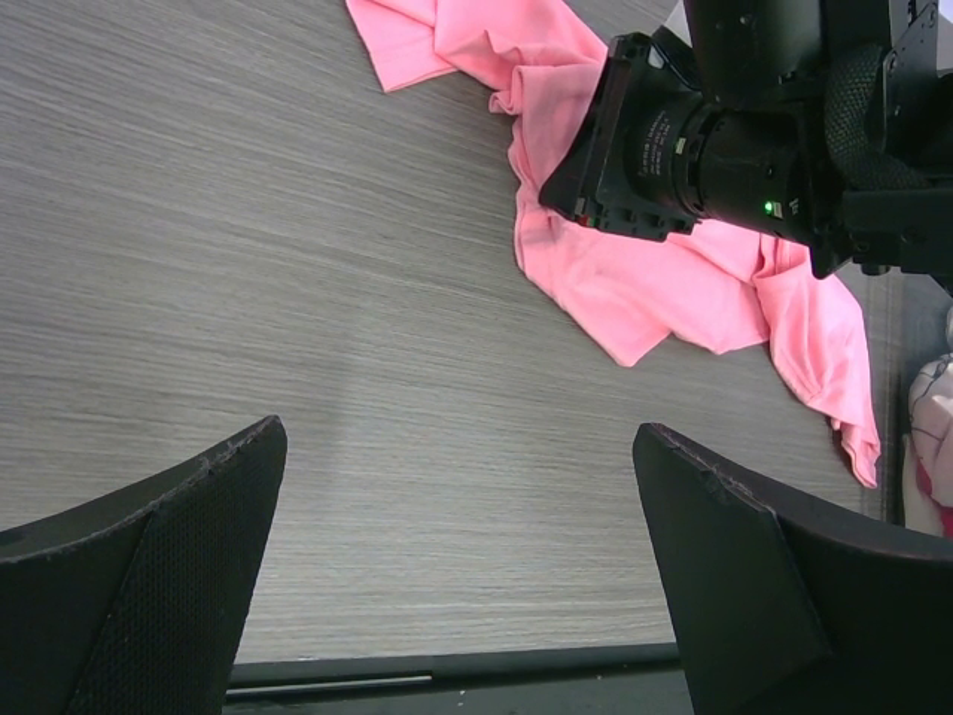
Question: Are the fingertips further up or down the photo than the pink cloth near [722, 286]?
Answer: down

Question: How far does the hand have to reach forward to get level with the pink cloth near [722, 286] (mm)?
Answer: 272mm

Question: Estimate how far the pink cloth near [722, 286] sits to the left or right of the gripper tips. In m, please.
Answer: 0.208m right

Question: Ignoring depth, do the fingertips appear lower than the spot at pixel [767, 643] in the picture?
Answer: no

